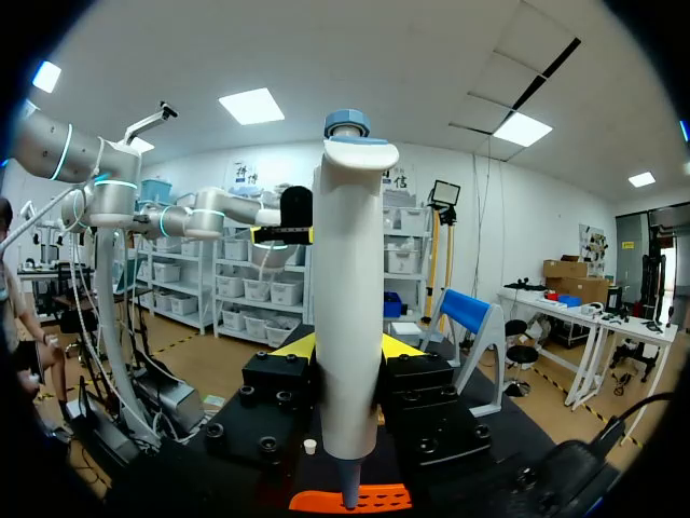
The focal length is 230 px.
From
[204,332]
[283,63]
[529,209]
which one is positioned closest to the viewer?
[283,63]

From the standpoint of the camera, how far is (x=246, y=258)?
2393 millimetres

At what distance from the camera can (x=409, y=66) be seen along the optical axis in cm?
135.1

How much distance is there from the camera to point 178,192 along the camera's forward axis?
2.95 m

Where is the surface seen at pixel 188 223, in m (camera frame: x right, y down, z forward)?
(-0.557, -0.097, 0.638)

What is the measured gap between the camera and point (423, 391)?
3.26 inches

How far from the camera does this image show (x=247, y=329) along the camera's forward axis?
7.469 feet

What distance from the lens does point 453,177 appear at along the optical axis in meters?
2.69

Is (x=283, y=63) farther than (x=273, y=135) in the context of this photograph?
No

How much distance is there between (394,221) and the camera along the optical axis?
2258 mm

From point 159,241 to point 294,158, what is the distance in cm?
235.9

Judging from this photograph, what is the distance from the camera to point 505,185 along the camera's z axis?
2.64 m

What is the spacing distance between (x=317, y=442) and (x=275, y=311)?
2419 mm

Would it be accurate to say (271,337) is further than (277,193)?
No

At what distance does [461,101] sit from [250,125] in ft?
8.10

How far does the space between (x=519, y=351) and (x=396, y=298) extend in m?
1.43

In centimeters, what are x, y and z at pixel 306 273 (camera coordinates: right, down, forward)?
(-42.7, 21.2, 222.9)

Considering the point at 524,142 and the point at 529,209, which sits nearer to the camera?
the point at 524,142

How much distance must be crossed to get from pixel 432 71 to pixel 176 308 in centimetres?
399.1

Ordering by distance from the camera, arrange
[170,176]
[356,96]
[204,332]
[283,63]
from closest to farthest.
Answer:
[283,63] → [356,96] → [204,332] → [170,176]

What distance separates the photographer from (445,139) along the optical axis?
2.47 metres

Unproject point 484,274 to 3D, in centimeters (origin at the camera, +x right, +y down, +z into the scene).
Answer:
(178.2, 29.7, 262.3)

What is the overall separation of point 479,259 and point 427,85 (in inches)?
84.02
